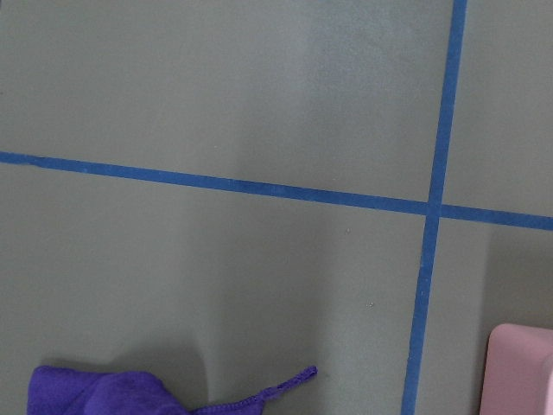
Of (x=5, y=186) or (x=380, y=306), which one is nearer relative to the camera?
(x=380, y=306)

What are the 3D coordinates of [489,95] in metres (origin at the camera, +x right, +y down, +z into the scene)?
(0.157, -0.082, 0.296)

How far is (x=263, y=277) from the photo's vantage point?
1.035 feet

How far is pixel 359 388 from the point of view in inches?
11.96

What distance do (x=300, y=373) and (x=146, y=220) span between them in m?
0.172

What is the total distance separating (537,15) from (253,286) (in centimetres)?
29.4

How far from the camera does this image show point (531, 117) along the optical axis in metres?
0.292

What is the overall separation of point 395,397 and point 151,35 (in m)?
0.347

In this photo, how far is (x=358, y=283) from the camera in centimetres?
30.6

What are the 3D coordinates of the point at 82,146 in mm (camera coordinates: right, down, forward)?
(-165, -51, 339)

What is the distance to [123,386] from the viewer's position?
0.973 feet

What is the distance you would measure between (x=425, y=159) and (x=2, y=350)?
0.389 metres

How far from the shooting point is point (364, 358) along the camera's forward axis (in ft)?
0.997

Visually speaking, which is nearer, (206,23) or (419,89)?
(419,89)

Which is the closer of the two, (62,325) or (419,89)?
(419,89)

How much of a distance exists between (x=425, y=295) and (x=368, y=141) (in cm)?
12.4

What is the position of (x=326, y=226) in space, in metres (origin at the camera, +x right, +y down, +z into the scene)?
(0.038, 0.015, 0.310)

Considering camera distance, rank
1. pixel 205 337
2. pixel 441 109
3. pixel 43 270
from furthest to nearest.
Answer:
pixel 43 270 → pixel 205 337 → pixel 441 109

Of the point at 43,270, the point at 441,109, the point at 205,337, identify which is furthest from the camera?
the point at 43,270

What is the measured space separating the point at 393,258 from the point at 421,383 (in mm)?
95

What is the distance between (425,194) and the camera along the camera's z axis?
0.986 ft

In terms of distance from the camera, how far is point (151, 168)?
1.083ft

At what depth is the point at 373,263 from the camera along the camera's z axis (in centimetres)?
30.4
